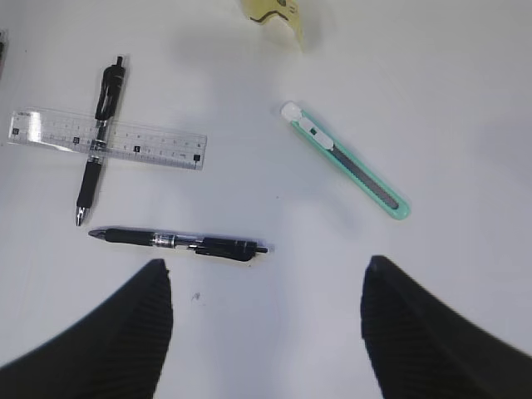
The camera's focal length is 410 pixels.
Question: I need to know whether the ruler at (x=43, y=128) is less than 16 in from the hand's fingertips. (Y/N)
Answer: Y

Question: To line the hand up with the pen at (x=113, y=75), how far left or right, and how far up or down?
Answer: left by 4.8 in; up by 0.5 in

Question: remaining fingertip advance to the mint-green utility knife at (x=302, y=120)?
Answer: 8.4 in

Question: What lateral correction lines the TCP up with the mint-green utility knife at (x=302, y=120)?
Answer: right by 1.4 in

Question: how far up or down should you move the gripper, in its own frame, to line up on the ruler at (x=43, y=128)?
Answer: down by 1.2 in

